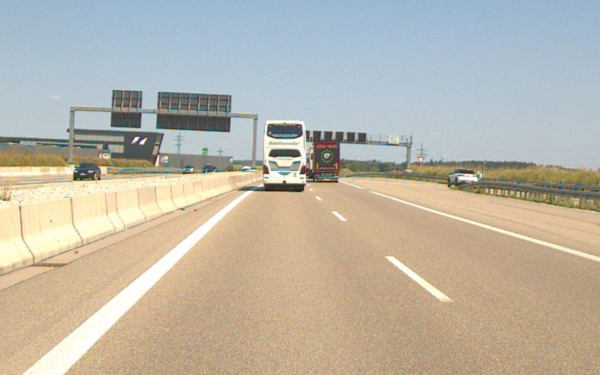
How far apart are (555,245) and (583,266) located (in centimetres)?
406

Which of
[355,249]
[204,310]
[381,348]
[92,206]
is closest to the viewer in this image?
[381,348]

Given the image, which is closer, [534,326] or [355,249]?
[534,326]

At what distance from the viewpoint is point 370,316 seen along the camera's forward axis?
1076 centimetres

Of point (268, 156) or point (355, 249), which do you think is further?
point (268, 156)

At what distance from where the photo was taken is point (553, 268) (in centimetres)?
1590

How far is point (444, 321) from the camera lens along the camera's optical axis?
10.5 metres

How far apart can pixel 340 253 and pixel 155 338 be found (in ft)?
30.7

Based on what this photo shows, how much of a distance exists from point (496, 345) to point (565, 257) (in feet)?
30.8

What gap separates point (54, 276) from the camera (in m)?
14.1

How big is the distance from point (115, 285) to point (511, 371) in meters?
6.49

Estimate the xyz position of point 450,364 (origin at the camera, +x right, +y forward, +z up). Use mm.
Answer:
(1159, 8198, -1302)

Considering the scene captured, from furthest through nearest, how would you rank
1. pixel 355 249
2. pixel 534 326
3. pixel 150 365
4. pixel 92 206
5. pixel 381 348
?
pixel 92 206 → pixel 355 249 → pixel 534 326 → pixel 381 348 → pixel 150 365

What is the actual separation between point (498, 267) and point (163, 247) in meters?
6.13

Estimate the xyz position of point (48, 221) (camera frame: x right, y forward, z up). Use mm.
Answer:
(-4171, 17546, -544)

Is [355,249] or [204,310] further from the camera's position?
[355,249]

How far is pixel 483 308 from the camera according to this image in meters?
11.4

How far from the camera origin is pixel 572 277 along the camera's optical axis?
14.8 metres

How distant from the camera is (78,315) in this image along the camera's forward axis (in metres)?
10.6

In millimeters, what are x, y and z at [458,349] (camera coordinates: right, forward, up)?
(1337, 8922, -1302)

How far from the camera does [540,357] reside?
8549 mm

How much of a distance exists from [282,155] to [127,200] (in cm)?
3518

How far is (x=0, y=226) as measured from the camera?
14.7 meters
